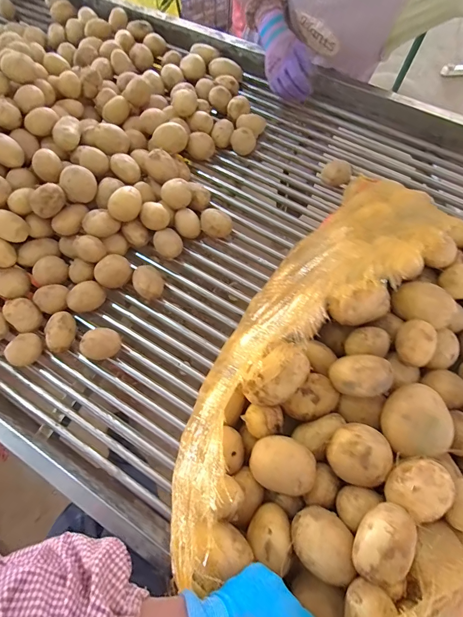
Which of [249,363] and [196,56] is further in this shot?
[196,56]

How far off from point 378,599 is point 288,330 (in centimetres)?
26.9

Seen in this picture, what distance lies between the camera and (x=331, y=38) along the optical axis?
2.359 feet

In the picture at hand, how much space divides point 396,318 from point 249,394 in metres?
0.232

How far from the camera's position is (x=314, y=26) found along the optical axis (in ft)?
2.335

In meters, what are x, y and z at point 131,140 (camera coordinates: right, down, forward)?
(-0.215, -0.363, 0.728)

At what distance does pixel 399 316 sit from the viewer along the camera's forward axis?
473 millimetres

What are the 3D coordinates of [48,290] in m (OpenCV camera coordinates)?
(-0.341, -0.035, 0.635)

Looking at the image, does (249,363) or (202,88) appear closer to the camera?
(249,363)

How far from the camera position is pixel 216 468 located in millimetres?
359

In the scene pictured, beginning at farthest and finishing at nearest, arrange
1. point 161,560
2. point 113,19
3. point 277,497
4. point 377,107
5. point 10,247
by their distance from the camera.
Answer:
point 113,19, point 377,107, point 10,247, point 161,560, point 277,497

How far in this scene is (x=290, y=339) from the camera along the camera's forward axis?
1.330 feet

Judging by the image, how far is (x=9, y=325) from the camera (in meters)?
0.640

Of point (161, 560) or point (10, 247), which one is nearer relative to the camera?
point (161, 560)

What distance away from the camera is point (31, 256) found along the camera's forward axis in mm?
664

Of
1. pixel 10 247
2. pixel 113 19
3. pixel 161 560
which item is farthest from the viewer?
pixel 113 19

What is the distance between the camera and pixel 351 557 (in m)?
0.352

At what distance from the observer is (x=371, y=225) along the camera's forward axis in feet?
1.681

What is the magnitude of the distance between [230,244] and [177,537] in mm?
516

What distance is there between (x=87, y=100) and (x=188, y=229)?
465 mm

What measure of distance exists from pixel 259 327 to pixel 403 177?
670 mm

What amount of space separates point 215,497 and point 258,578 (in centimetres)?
7.5

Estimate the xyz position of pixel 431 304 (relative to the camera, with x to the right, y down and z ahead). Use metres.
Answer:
(0.264, -0.005, 0.453)
